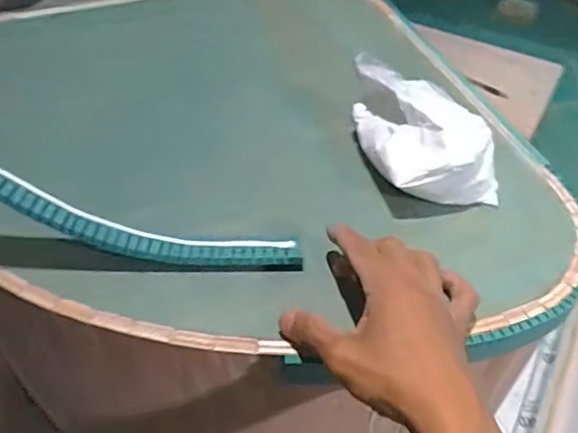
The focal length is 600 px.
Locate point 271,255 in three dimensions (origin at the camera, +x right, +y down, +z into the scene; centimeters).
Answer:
(-1.3, 2.9, 44.2)

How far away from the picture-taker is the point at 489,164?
0.48m

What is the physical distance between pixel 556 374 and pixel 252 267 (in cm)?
150.0

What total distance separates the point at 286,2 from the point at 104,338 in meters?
0.52

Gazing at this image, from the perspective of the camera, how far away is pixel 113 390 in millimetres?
484

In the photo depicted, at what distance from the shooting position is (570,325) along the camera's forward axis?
5.461 ft

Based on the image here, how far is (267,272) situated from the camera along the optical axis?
455 mm

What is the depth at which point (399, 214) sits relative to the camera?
0.50 metres

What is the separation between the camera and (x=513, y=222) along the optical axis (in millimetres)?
475

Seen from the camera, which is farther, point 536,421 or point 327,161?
point 536,421

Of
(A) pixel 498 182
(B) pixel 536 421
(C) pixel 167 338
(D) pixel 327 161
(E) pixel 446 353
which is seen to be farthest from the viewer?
(B) pixel 536 421

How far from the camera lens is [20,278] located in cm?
44.2

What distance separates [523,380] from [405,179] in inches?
51.52

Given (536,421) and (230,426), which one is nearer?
(230,426)

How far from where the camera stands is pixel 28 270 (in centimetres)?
44.6

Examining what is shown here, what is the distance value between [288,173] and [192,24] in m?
0.21

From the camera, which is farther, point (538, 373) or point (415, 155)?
point (538, 373)

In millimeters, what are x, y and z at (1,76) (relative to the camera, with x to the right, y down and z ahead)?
(-318, -155, 676)

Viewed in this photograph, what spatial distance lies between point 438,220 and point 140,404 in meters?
0.29

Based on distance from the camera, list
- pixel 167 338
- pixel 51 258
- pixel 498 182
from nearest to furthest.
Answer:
pixel 167 338 < pixel 51 258 < pixel 498 182

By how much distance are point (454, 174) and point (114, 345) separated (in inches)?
11.20

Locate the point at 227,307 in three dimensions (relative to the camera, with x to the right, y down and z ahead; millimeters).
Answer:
(-48, 70, 461)

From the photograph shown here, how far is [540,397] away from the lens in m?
1.58
